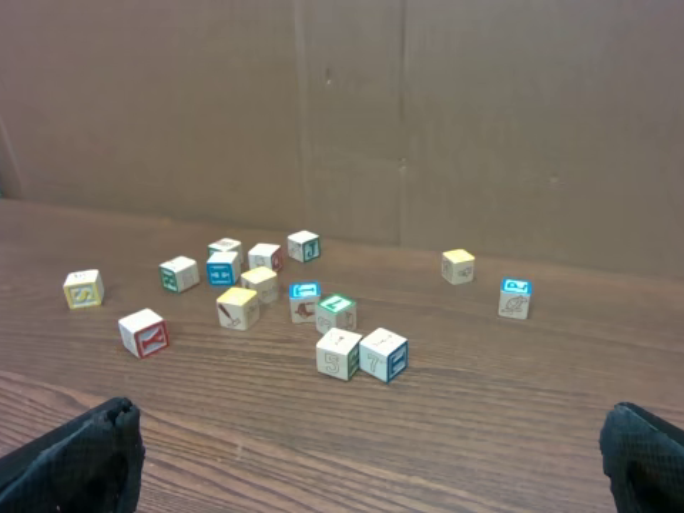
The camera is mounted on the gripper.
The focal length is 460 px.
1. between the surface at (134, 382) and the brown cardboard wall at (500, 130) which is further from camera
brown cardboard wall at (500, 130)
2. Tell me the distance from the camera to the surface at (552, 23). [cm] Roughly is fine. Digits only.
48
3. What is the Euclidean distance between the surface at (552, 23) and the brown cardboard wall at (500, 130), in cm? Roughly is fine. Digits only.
13
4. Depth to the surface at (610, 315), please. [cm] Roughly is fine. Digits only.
47
